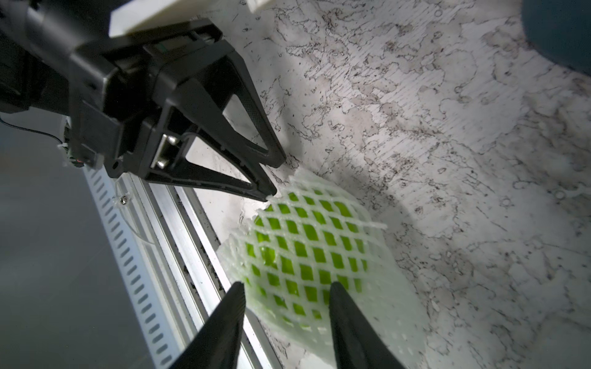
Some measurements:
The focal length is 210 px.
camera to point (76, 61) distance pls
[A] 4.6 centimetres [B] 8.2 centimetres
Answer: B
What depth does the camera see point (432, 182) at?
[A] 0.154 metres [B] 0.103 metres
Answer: A
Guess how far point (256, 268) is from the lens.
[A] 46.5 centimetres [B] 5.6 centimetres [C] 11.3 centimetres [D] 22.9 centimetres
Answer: C
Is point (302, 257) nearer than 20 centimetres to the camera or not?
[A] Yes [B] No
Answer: A
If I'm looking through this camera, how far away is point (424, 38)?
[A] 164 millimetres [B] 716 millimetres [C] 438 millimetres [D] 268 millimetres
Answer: A
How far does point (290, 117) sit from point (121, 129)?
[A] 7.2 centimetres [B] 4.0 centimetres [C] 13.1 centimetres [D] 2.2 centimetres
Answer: C
